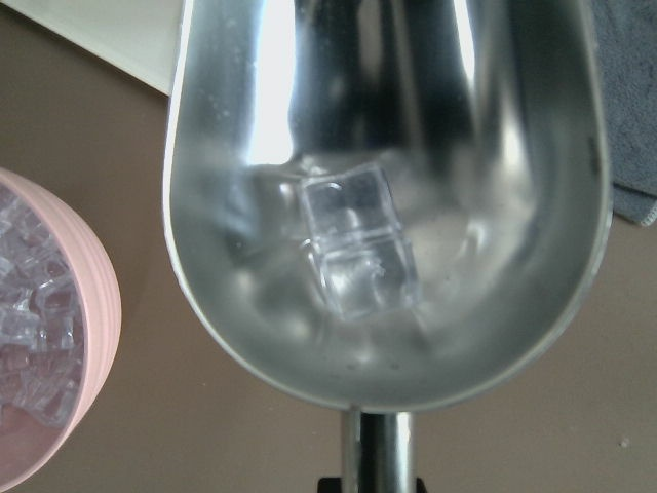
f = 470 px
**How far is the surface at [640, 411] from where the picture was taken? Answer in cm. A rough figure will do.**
Roughly 32 centimeters

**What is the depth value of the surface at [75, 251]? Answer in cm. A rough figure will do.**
Roughly 26 centimeters

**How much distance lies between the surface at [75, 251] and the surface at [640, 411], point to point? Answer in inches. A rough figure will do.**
Roughly 14 inches

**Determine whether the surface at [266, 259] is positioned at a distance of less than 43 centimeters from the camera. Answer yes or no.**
Yes

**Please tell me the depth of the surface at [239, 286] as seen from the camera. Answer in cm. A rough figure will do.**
Roughly 17 centimeters

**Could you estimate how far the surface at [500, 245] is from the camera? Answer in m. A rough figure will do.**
Roughly 0.19 meters

